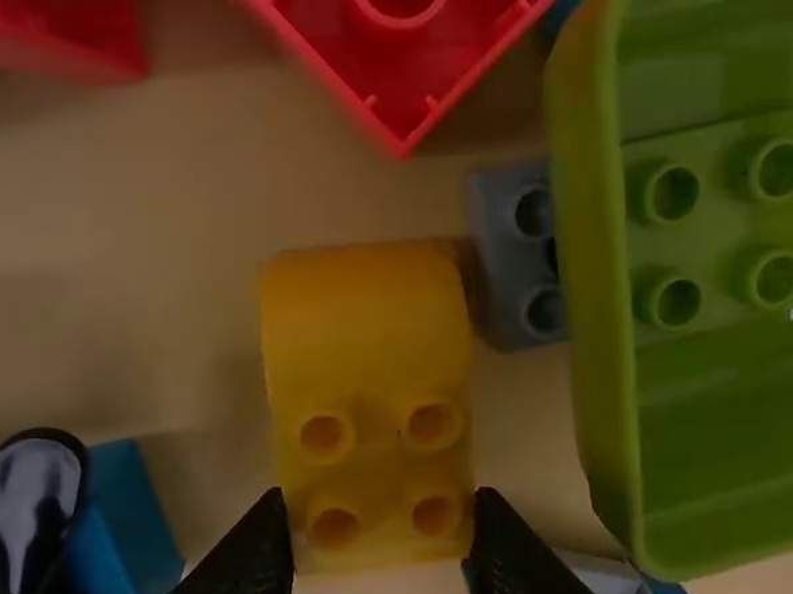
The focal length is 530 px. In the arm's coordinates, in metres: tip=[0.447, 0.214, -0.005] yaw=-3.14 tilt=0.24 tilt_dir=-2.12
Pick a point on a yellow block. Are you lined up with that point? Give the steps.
Yellow block: pixel (367, 325)
Spot straight below the gripper: (377, 517)
Error right in the picture ≈ -0.003 m
Error up in the picture ≈ 0.038 m
Picture right, in the arm's axes = (cos(yaw), sin(yaw)) = (cos(-3.14), sin(-3.14)) = (-1.000, -0.002)
Picture up, in the arm's axes = (-sin(yaw), cos(yaw)) = (0.002, -1.000)
Move = error right × picture right + error up × picture up = -0.003 × (-1.000, -0.002) + 0.038 × (0.002, -1.000) = (0.003, -0.038) m
New position = tip + move = (0.447, 0.214) + (0.003, -0.038) = (0.450, 0.176) m
Length of the move = √(0.003² + (-0.038)²) = 0.038 m
Lined up (within 0.02 m)? 0.038 ≥ 0.02, so no
